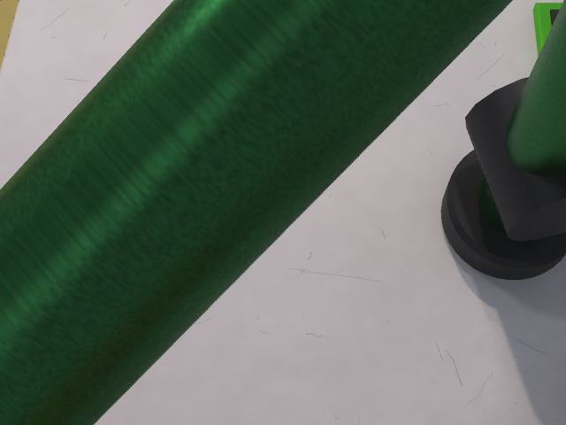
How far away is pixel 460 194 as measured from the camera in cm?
67.8

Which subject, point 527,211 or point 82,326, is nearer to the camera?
point 82,326

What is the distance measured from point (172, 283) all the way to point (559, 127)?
35.2 cm

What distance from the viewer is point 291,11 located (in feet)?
0.66

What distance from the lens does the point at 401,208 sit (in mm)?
712

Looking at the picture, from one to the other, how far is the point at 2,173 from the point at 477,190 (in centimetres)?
35.0

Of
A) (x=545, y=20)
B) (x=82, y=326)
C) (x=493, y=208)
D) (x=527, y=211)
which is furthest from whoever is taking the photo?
(x=545, y=20)

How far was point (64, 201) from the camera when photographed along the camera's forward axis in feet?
0.70

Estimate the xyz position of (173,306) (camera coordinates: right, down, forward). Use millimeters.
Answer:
(-25, 21, 220)

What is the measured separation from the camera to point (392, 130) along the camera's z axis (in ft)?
2.41

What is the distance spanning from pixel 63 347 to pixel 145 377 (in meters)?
0.46

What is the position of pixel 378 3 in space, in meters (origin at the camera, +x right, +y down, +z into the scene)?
(0.020, -0.043, 0.200)

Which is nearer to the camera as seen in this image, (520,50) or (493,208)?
(493,208)

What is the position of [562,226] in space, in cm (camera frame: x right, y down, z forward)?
(17.8, 0.9, 61.8)

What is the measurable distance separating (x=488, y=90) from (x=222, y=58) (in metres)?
0.57

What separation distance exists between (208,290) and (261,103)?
1.89 inches

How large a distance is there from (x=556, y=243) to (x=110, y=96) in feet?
1.66

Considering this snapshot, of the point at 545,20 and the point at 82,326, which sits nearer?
the point at 82,326

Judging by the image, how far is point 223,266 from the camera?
0.726ft

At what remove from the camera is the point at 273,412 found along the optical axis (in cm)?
65.8

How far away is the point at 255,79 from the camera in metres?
0.20

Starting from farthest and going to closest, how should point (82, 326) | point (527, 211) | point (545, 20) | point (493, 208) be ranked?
point (545, 20) > point (493, 208) > point (527, 211) > point (82, 326)

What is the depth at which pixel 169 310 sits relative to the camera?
0.22 meters
